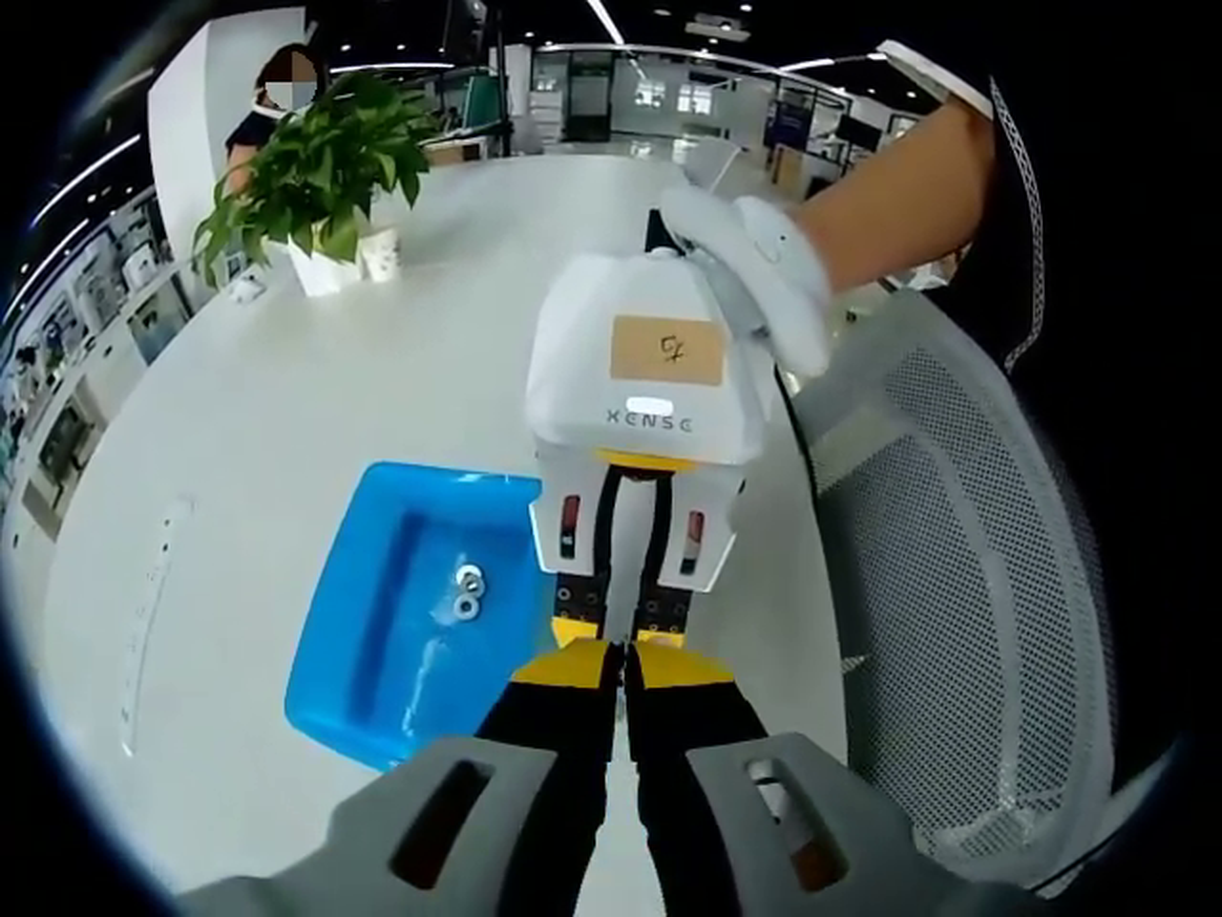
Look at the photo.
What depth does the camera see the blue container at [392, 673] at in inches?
That's 7.2 inches.
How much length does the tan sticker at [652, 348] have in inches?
around 1.0 inches
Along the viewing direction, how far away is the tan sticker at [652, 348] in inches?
The tan sticker at [652, 348] sits about 3.4 inches away.
